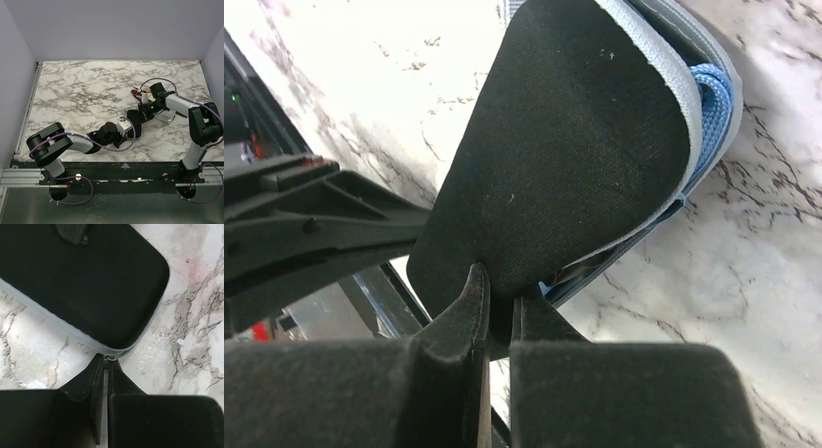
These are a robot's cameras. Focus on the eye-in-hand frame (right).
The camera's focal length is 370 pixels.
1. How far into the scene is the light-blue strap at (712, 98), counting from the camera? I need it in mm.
I'd estimate 99 mm.
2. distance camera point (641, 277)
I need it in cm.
That's 16.2 cm.
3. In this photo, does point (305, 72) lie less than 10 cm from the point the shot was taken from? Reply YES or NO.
NO
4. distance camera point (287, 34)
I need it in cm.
Roughly 30.5 cm.
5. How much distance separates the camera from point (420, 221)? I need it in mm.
I'd say 220 mm.
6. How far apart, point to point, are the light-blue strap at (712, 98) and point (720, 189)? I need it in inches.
Straight line: 1.5 in.
